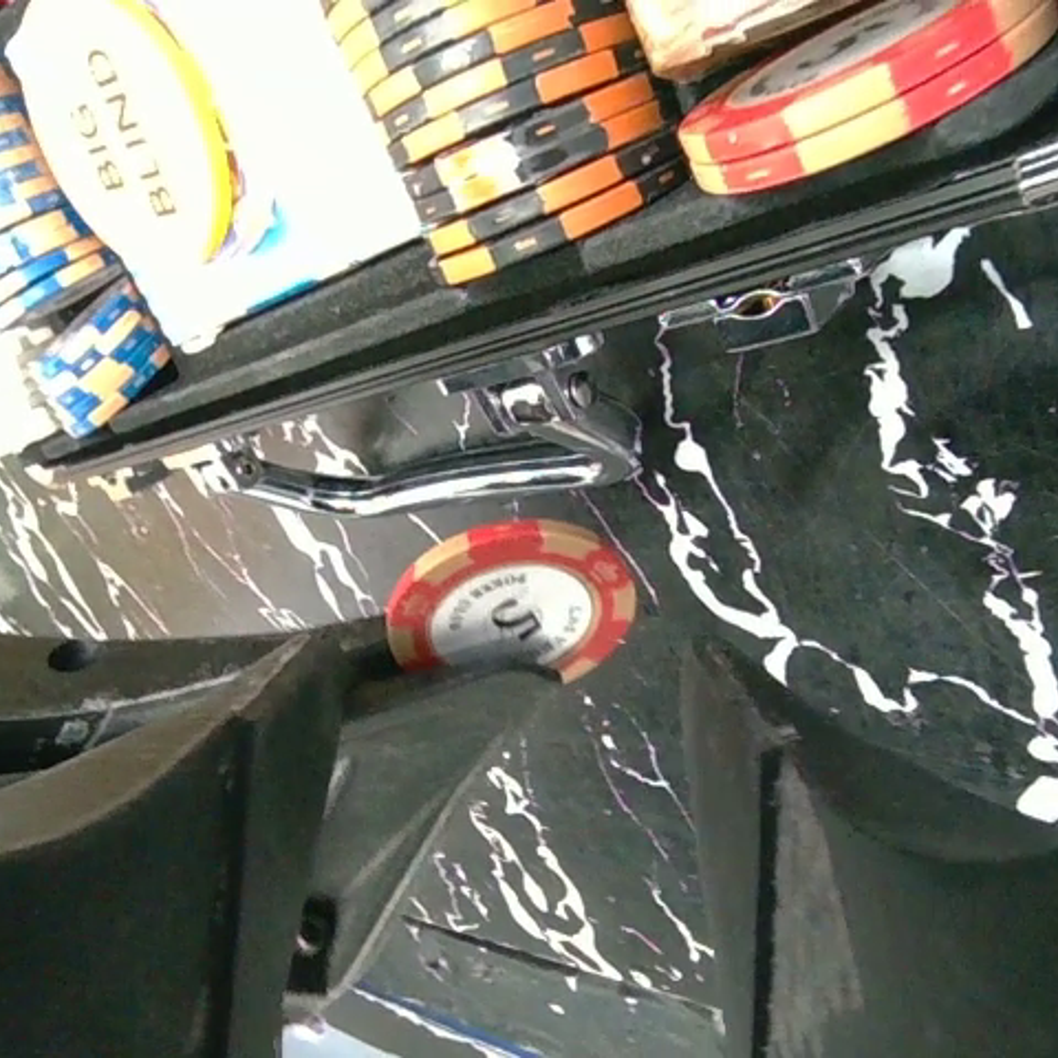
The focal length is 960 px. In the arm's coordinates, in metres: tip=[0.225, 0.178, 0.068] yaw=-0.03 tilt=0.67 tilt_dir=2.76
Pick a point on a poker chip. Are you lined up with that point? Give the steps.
Poker chip: at (519, 589)
Where the gripper would land if lowered vertically: (517, 642)
Error right in the picture: about 0.000 m
Error up in the picture: about 0.009 m
Picture right, in the arm's axes = (cos(yaw), sin(yaw)) = (cos(-0.03), sin(-0.03)) = (1.000, -0.030)
Picture up, in the arm's axes = (-sin(yaw), cos(yaw)) = (0.030, 1.000)
Move = error right * picture right + error up * picture up = 0.000 * (1.000, -0.030) + 0.009 * (0.030, 1.000) = (0.000, 0.009) m
New position = tip + move = (0.225, 0.178) + (0.000, 0.009) = (0.225, 0.187) m
Length of the move = sqrt(0.000^2 + 0.009^2) = 0.009 m
Lined up (within 0.02 m)? 0.009 < 0.02, so yes
